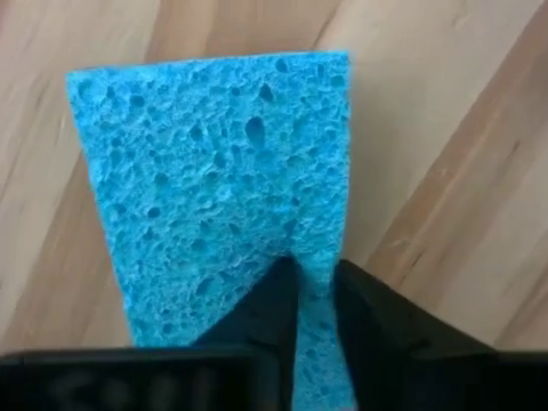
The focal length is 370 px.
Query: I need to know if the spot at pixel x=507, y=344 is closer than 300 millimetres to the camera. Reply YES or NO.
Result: YES.
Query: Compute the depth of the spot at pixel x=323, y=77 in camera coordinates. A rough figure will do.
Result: Around 76 millimetres.
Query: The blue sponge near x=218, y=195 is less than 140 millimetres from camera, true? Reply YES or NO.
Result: YES.
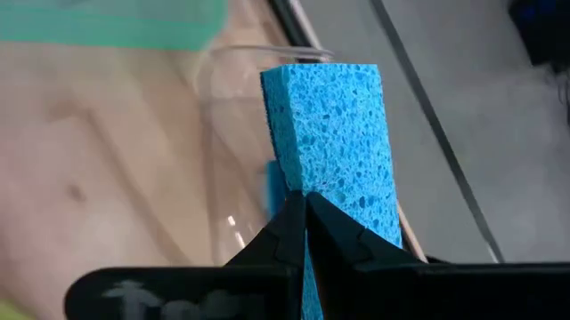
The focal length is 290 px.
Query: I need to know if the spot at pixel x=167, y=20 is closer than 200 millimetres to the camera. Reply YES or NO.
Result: NO.
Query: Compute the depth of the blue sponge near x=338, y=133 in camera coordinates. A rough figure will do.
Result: Around 116 millimetres.
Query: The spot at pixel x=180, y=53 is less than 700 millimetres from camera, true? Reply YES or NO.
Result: YES.
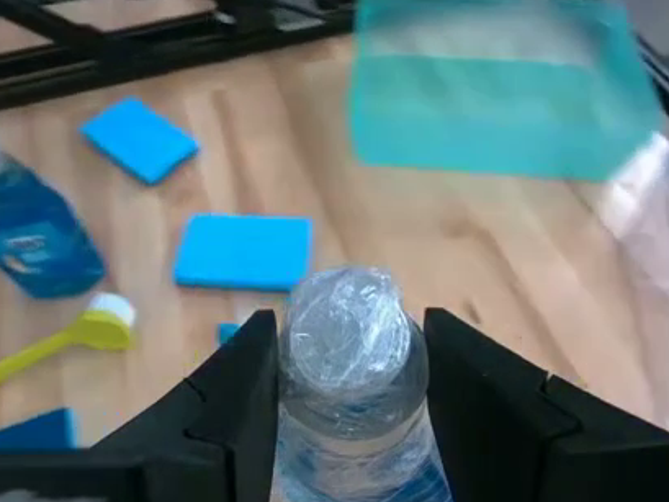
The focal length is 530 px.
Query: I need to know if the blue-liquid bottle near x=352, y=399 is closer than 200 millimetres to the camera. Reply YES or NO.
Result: YES.
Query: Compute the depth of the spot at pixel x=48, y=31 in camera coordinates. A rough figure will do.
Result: Around 504 millimetres.
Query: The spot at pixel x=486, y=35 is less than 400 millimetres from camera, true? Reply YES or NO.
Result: NO.
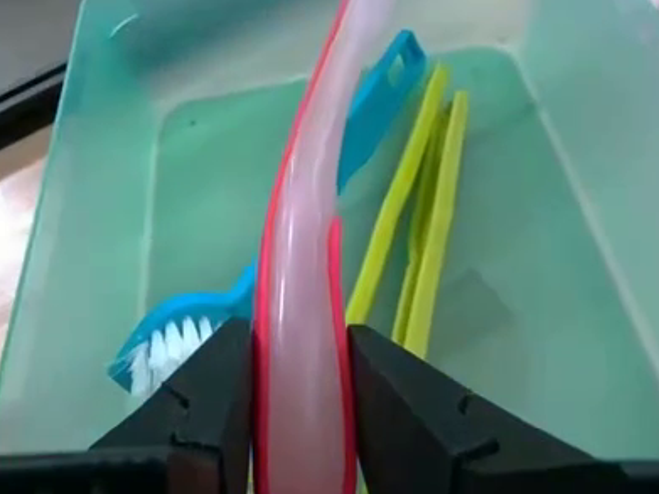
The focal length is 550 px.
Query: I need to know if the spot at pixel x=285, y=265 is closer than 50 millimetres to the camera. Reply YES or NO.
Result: NO.
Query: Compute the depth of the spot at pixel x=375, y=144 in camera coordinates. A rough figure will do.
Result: Around 232 millimetres.
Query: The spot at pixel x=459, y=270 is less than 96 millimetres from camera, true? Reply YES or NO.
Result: NO.
